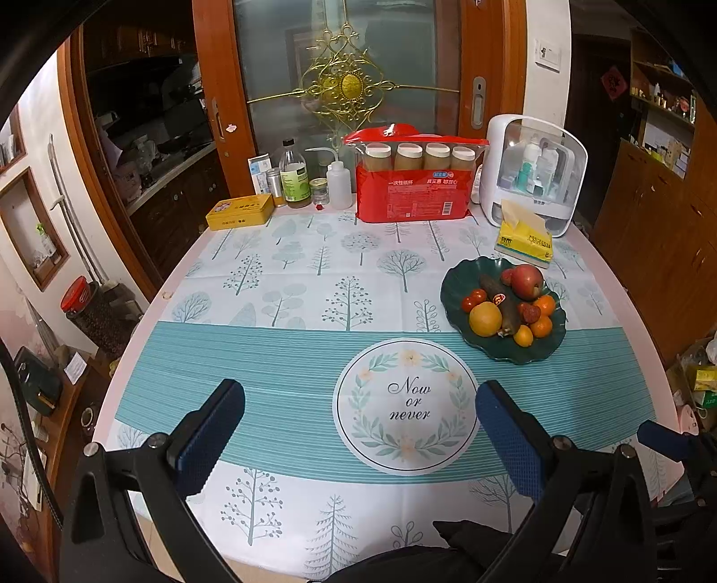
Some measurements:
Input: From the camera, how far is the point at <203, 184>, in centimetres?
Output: 162.7 centimetres
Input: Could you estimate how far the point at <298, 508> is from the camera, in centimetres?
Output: 25.9 centimetres
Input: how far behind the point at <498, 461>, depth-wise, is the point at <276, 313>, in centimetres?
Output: 19.3 centimetres
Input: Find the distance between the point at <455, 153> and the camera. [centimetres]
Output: 53.2 centimetres
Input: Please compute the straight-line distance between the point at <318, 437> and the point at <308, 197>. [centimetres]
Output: 63.2 centimetres
